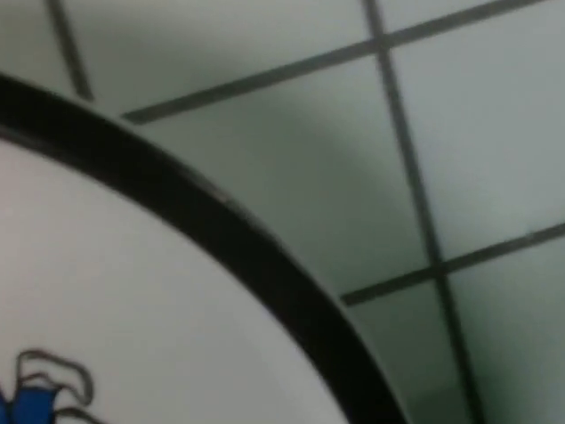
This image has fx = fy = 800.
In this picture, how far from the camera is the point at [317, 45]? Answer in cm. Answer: 12.7 centimeters.
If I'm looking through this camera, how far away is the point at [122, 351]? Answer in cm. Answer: 12.5 centimeters.
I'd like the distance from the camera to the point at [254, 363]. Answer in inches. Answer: 4.8 inches.
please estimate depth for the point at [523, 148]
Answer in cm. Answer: 12.9 centimeters.
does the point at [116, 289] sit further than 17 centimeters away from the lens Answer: No.
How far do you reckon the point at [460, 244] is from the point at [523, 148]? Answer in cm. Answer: 1.9 centimeters.
